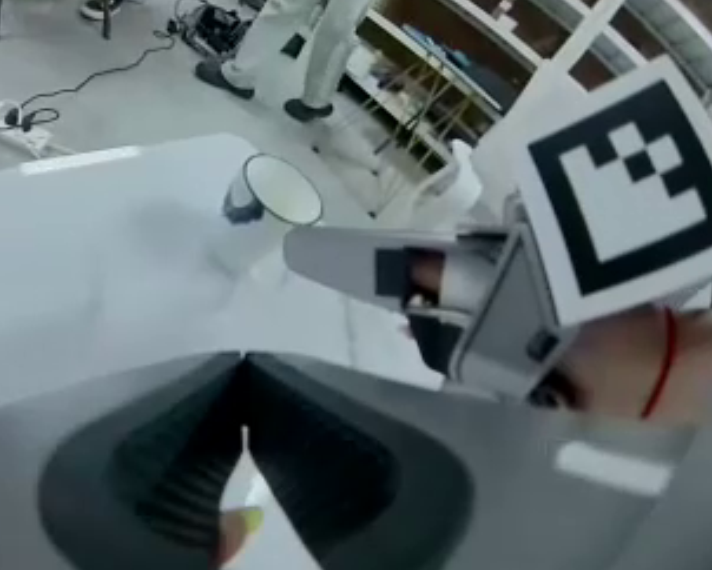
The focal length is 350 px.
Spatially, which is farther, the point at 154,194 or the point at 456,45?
the point at 456,45

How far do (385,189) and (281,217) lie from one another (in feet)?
5.178

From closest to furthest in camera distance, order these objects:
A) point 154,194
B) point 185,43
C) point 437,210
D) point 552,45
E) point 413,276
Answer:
1. point 413,276
2. point 154,194
3. point 437,210
4. point 185,43
5. point 552,45

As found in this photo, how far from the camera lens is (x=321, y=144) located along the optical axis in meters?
1.598

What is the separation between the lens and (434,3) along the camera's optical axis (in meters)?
2.250

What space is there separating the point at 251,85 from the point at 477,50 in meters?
1.906

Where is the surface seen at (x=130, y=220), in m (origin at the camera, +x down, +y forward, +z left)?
(-0.047, 0.258, 0.188)

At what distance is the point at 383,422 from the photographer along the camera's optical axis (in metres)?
0.091

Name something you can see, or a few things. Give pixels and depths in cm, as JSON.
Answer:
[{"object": "cup", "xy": [277, 191], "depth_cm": 28.4}]

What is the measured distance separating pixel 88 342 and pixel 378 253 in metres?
0.195

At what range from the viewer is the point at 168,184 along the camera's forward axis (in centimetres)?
30.4

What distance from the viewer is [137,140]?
2.727 ft

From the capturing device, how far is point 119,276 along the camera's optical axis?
0.231 m

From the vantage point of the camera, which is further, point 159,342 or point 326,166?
point 326,166

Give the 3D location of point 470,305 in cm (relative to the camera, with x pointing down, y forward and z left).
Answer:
(0.8, 13.9, -4.2)

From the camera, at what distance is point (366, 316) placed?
42.0 cm

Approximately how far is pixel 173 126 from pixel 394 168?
1346 millimetres

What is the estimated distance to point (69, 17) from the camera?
2.713 ft
